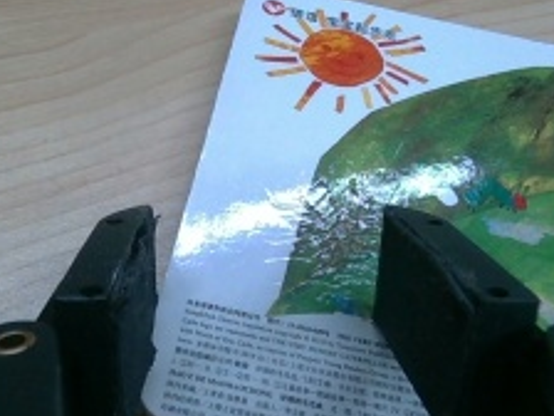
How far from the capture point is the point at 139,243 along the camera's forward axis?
0.08 m

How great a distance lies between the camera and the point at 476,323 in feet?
0.23

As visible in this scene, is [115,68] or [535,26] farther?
[535,26]

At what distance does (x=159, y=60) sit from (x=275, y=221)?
0.236 feet

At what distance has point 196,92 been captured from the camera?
150 millimetres

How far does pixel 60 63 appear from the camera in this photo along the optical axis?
0.15m

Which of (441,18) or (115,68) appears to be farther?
(441,18)

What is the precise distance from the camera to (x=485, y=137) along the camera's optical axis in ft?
0.46

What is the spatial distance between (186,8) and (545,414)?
14.6 centimetres

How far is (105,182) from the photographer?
12.9 centimetres

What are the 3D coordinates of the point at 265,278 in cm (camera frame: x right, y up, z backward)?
(-0.2, -1.3, -10.1)

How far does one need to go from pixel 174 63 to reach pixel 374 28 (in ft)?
0.21

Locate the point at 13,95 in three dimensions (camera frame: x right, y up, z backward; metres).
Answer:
(-0.070, 0.030, -0.137)

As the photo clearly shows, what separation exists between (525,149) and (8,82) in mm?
134

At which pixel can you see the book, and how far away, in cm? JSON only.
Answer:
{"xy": [485, 182], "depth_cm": 12.8}

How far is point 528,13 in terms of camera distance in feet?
0.66

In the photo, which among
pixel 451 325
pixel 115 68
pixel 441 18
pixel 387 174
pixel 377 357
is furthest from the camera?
pixel 441 18

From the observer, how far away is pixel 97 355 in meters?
0.07
